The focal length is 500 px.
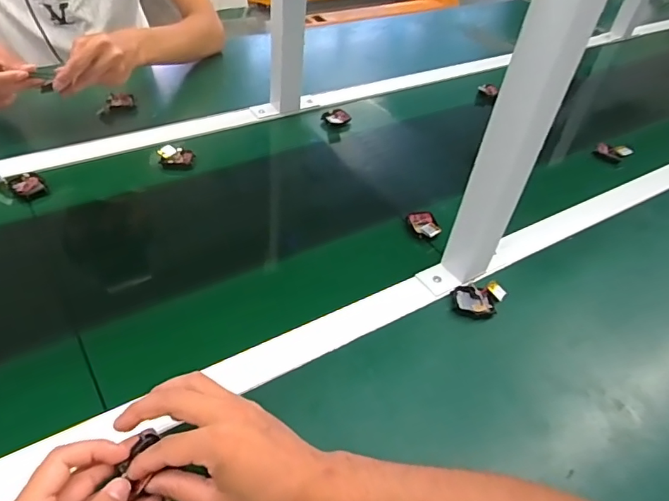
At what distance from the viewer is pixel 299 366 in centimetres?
47.8

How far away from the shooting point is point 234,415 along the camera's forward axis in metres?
0.34

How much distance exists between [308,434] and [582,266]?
1.397 ft

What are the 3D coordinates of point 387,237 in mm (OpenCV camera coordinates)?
(71, -17, 680)

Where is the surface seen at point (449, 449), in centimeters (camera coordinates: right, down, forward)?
(10.0, 17.5, 43.9)

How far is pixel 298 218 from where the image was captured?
0.88 metres

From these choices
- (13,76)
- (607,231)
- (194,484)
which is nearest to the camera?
(194,484)

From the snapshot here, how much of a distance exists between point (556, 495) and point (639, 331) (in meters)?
0.28

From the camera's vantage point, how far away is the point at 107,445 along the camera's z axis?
1.102ft

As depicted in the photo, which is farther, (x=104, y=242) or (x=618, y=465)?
(x=104, y=242)

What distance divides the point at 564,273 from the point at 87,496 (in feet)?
1.83

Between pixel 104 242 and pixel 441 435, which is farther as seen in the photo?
pixel 104 242

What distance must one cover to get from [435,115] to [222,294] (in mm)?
460

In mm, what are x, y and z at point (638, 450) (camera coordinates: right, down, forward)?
(271, 179, 450)

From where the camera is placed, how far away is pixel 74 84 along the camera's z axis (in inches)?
26.36

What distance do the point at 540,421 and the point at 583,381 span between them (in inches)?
2.87

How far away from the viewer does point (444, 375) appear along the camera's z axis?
49.1 centimetres

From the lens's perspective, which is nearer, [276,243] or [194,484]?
[194,484]

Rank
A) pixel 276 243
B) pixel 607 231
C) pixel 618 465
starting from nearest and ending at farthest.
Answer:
pixel 618 465 < pixel 607 231 < pixel 276 243

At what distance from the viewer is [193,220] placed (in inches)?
42.67

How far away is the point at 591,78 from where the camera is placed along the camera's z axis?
1326 mm

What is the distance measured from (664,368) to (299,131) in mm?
587

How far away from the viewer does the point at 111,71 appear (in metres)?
0.68
